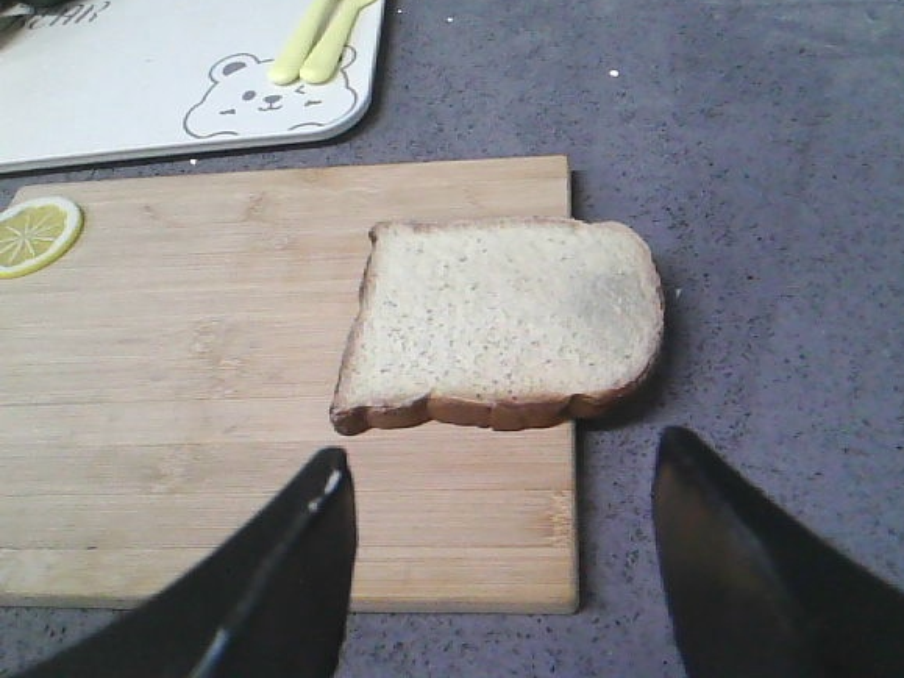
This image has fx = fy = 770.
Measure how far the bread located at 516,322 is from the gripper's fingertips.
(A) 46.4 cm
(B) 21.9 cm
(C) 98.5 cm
B
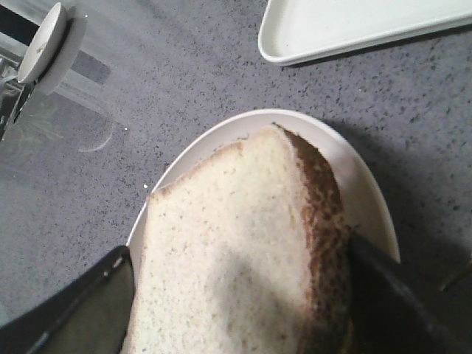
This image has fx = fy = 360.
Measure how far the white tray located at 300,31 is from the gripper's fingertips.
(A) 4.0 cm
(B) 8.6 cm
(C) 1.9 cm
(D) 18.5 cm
D
